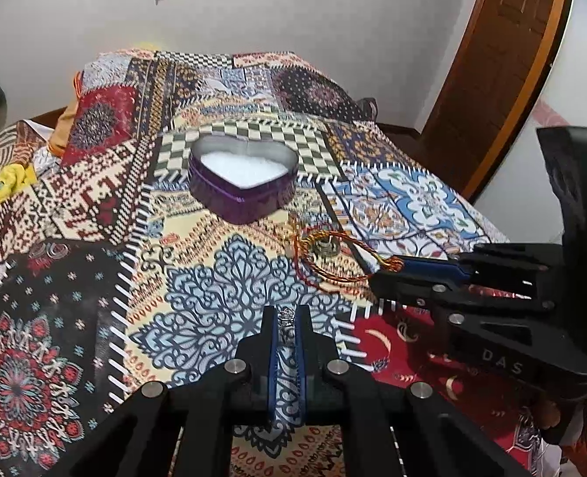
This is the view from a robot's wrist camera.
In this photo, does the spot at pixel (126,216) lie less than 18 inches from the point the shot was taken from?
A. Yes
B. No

A.

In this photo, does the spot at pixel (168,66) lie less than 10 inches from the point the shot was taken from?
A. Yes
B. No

B.

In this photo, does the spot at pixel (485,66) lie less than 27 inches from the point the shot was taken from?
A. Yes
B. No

B.

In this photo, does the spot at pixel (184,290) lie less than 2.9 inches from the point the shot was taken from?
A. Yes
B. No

B.

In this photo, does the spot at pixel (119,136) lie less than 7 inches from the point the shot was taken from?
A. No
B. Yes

A.

